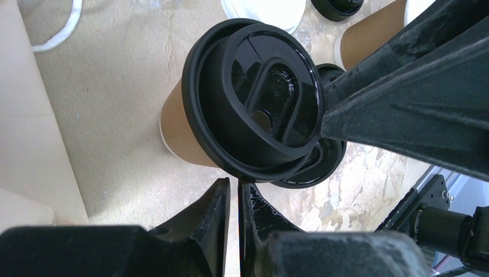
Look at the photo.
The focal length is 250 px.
Operator: To blur out the brown lidless cup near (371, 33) for privacy, which half of the image can stay sharp, left or right?
Robot: left
Operator: To touch the black lid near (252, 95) and then the brown lidless cup, should the gripper travel to the right or left?
Robot: right
Operator: If the camera may only move in a straight line, which of the black lid or the brown lidless cup is the shorter trip to bump?
Robot: the black lid
Operator: If a depth cutoff kept only the closer of the brown lidless cup and the black lid, would the brown lidless cup be cut out?
Robot: yes
Operator: If a horizontal line swept up the image from its bottom edge, which would it touch first, the black lid or the brown lidless cup?
Robot: the black lid
